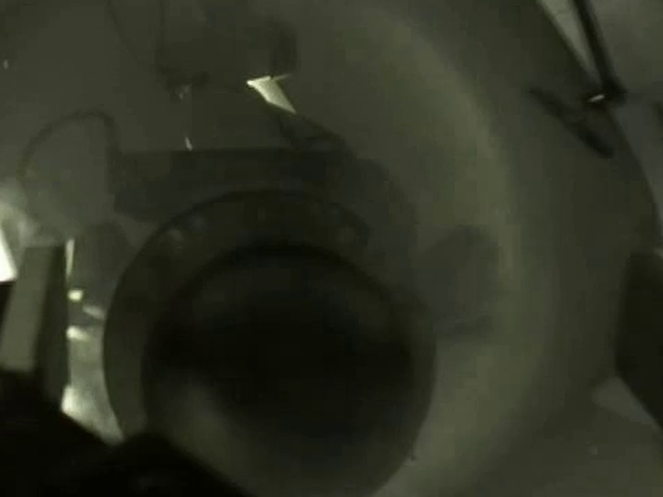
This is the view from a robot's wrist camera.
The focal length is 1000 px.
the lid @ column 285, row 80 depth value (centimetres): 31
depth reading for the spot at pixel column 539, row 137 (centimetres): 31
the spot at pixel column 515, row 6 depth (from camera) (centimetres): 29
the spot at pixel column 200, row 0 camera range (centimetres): 30
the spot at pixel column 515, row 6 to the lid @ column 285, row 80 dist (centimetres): 7
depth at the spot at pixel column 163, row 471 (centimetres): 9
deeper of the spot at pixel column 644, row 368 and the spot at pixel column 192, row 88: spot at pixel column 192, row 88
